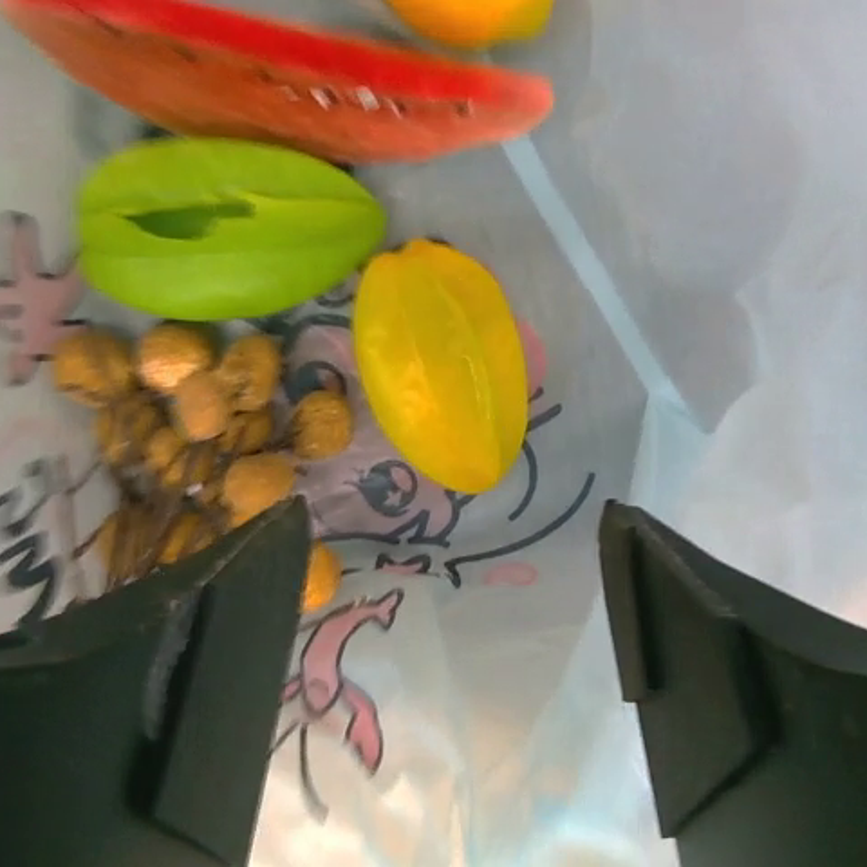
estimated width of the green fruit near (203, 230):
5.6cm
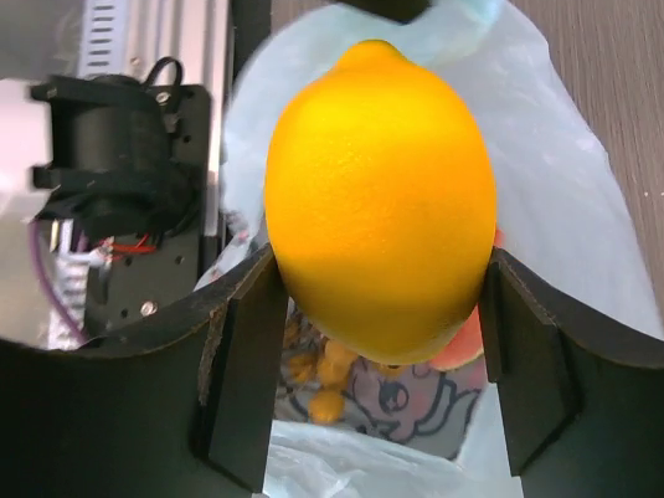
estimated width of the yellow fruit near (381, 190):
6.3cm
